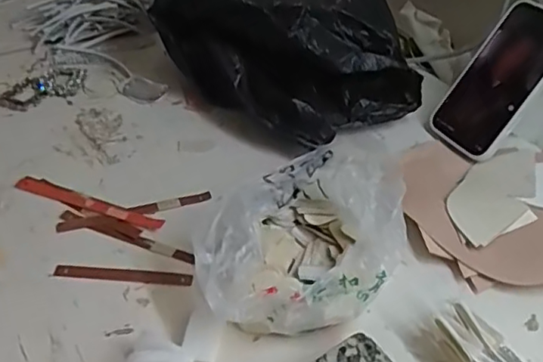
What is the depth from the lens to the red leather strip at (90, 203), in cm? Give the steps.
Opposite edges: (19, 180), (161, 227)
True span parallel to the image plane ≈ 13.2 cm
Span in pixels = √((161 − 19)² + (227 − 180)²) = 150 px
Focal length ≈ 590 px
Distance = focal length × true span ÷ span in pixels = 590 × 13.2 ÷ 150 = 51.9 cm
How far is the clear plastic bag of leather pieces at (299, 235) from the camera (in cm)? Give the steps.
Opposite edges: (194, 241), (407, 241)
True span parallel to the image plane ≈ 17.1 cm
Span in pixels = 407 − 194 = 213 px
Distance = focal length × true span ÷ span in pixels = 590 × 17.1 ÷ 213 = 47.4 cm
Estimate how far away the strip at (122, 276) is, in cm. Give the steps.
Opposite edges: (54, 271), (192, 280)
True span parallel to the image plane ≈ 11.1 cm
Span in pixels = √((192 − 54)² + (280 − 271)²) = 138 px
Distance = focal length × true span ÷ span in pixels = 590 × 11.1 ÷ 138 = 47.5 cm
